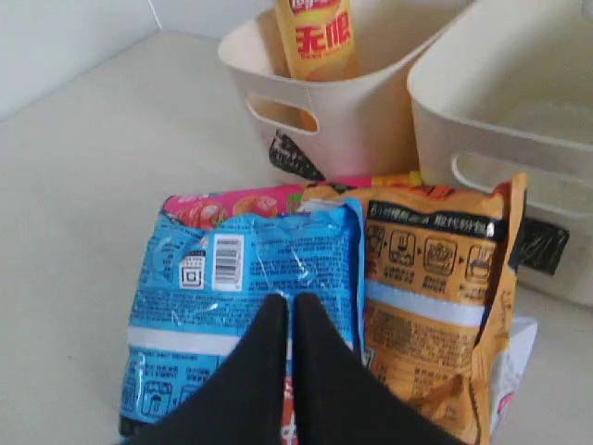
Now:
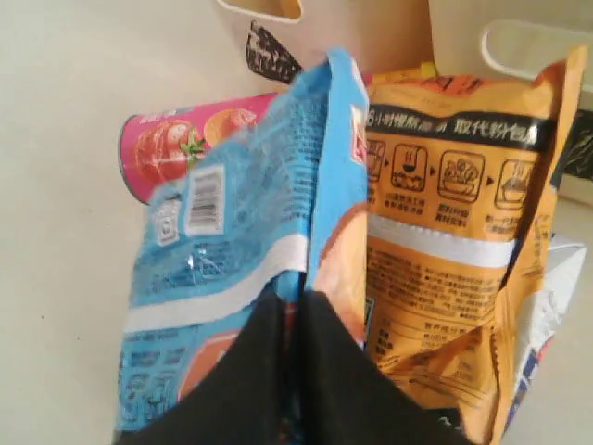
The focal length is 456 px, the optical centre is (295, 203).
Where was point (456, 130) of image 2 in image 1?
[436, 222]
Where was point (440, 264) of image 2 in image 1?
[426, 321]
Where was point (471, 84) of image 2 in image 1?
[447, 192]
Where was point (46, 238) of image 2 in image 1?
[77, 299]
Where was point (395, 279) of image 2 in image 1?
[391, 333]
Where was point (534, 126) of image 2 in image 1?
[491, 224]
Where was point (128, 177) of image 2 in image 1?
hidden
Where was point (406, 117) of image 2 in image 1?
[399, 211]
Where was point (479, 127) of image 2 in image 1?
[452, 221]
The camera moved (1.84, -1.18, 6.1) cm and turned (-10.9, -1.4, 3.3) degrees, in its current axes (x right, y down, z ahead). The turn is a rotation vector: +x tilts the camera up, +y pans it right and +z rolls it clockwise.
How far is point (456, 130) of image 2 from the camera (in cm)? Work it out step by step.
In image 1: (436, 222)
Lens distortion: small
Without the rotation = (436, 222) rotated by (10.9, 1.4, -3.3) degrees = (448, 126)
Disparity in x = 448 - 456 = -8 px, too small to triangulate
Estimated depth ~ 17.2 cm
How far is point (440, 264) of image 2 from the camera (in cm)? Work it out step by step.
In image 1: (426, 321)
Lens distortion: small
Without the rotation = (426, 321) rotated by (10.9, 1.4, -3.3) degrees = (438, 225)
Disparity in y = 225 - 264 = -39 px
Pixels from centre = 225 - 203 = 22 px
Depth = (focal length * move down - pixels from centre * move ahead) / disparity = (456 * (-1.18) - 22 * 6.1) / (-39) = (-538.08 - 134.2) / (-39) = -672.28 / (-39) = 17.2 cm
